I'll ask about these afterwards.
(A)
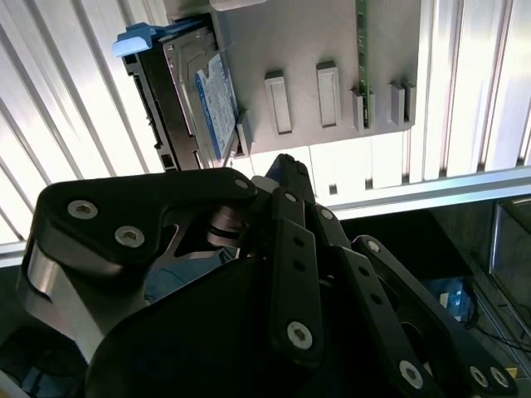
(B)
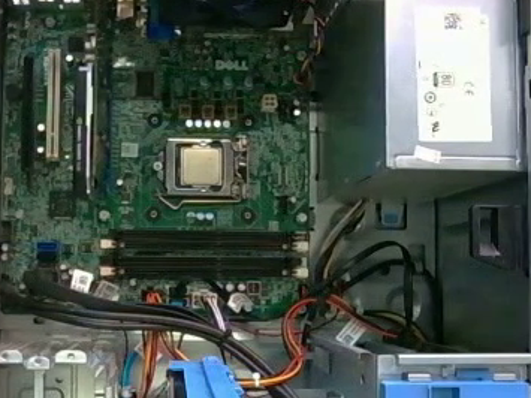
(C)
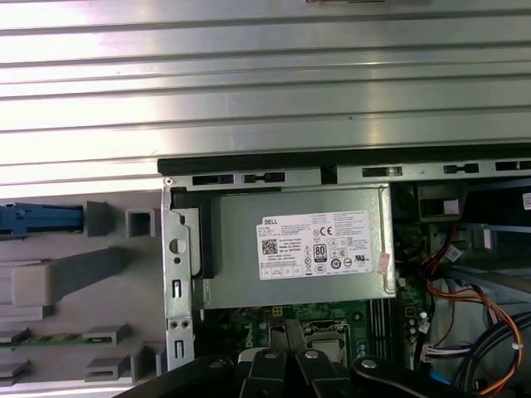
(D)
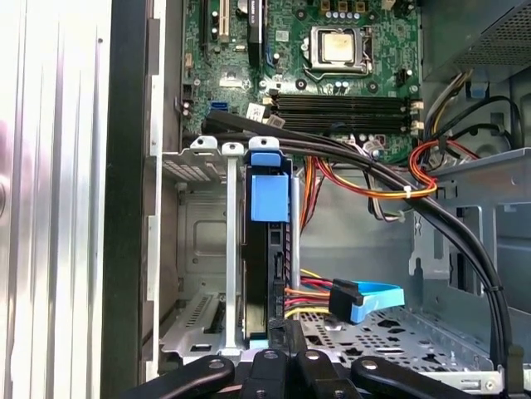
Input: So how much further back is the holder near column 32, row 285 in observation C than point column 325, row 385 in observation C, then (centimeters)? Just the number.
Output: 14.1
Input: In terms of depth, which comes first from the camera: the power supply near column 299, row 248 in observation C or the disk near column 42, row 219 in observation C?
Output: power supply
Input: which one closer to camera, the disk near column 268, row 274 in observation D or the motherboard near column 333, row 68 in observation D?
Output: disk
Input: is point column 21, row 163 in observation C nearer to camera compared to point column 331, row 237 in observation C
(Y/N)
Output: N
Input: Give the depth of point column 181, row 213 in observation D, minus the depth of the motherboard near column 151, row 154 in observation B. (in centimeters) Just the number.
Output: -13.4
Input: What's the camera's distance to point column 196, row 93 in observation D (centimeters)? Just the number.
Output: 32.9
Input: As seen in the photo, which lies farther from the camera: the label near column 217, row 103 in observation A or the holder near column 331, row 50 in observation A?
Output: holder
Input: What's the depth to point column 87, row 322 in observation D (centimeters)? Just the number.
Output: 33.1
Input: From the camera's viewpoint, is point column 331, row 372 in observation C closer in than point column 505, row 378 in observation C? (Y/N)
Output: Y
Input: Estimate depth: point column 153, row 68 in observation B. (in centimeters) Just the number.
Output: 47.9
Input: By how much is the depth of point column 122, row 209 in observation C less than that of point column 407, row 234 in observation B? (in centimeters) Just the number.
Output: 13.2
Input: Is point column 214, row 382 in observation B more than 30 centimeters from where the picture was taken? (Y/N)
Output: N
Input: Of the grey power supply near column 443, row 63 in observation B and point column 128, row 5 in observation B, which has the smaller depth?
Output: grey power supply near column 443, row 63 in observation B
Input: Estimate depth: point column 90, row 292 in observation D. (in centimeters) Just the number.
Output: 33.2
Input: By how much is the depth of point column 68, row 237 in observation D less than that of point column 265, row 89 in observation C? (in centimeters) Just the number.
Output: 5.5
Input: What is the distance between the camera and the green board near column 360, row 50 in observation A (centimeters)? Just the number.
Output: 27.9
